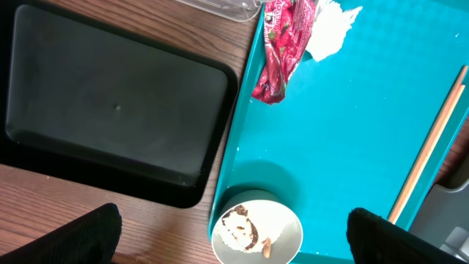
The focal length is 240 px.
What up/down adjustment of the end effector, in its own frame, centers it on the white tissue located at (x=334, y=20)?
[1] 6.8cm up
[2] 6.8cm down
[1] 6.8cm up
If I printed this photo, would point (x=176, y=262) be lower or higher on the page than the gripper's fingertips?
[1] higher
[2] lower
[2] lower
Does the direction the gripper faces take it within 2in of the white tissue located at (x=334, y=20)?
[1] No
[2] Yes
[1] No
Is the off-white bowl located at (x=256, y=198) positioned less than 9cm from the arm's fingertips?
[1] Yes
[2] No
[2] No
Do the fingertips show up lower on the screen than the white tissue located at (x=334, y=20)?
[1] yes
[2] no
[1] yes
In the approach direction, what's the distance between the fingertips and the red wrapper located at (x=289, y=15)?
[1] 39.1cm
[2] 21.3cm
[2] 21.3cm
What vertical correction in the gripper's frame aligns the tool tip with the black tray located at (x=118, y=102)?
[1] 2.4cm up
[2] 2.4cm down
[2] 2.4cm down
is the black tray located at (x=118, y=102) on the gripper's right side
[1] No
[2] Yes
[1] No
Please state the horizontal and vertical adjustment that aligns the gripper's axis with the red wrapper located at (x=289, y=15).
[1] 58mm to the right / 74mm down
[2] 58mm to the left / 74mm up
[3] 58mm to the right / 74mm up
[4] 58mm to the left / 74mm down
[3] 58mm to the right / 74mm up
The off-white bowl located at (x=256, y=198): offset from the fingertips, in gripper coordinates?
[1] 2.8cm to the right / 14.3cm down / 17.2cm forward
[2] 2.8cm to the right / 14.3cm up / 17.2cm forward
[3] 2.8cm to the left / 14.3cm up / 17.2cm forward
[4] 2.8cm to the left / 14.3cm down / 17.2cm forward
[1] 2.8cm to the right / 14.3cm down / 17.2cm forward
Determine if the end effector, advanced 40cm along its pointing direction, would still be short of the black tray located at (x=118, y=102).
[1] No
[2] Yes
[1] No
